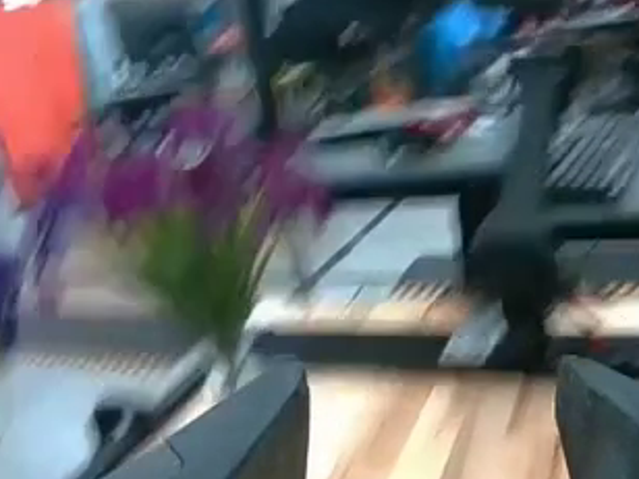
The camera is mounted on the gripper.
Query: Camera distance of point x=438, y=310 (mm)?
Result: 847 mm.
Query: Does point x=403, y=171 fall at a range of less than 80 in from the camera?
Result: Yes.
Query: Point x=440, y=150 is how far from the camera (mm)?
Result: 1104 mm.
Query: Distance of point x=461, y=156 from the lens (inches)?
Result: 41.7 in.
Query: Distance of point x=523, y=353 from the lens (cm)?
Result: 68.2 cm.
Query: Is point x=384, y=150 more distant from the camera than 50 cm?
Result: Yes.
